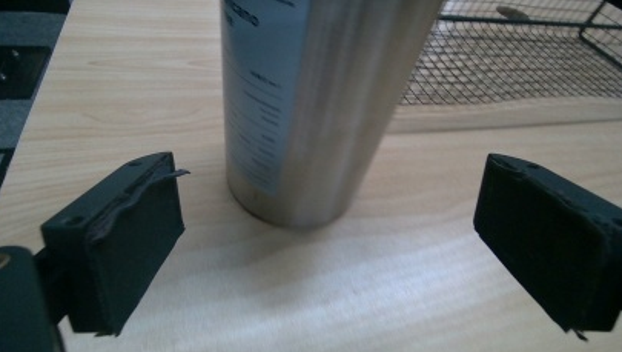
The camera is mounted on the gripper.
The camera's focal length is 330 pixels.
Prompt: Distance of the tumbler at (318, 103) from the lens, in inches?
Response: 5

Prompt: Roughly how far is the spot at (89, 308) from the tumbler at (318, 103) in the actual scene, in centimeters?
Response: 10

